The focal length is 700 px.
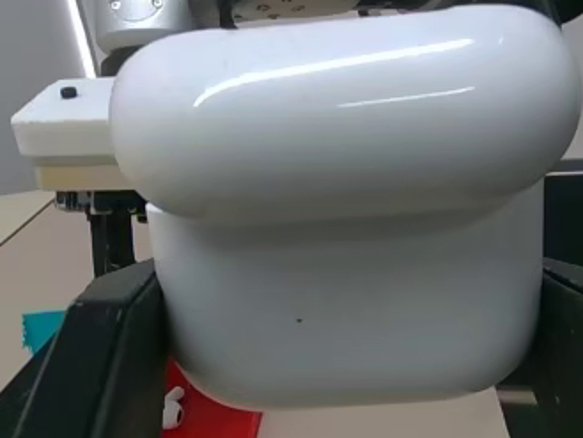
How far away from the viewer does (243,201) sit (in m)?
0.07

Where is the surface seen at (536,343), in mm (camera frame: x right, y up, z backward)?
(32, -16, -90)

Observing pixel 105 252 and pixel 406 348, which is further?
pixel 105 252

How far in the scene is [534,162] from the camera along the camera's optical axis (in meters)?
0.07

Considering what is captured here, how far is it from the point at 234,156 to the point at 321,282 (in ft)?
0.07

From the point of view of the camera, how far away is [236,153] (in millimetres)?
72

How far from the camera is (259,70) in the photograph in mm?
73

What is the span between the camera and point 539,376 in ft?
0.29

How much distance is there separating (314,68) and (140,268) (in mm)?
39

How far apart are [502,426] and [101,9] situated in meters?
0.24

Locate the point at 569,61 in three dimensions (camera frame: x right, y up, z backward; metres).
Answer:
(0.029, 0.017, -0.074)

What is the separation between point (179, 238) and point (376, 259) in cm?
2.4

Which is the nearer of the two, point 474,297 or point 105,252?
point 474,297

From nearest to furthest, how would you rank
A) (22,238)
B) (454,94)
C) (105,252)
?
1. (454,94)
2. (105,252)
3. (22,238)

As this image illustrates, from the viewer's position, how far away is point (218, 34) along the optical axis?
0.08 m

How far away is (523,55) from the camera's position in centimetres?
7.1

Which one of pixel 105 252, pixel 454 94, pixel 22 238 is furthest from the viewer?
pixel 22 238

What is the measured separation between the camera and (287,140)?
0.234 feet

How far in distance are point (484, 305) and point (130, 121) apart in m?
0.05

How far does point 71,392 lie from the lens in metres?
0.07

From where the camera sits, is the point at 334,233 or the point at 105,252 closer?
the point at 334,233

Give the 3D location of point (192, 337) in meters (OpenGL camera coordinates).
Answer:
(-0.013, -0.015, -0.089)

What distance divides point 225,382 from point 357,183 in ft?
0.11
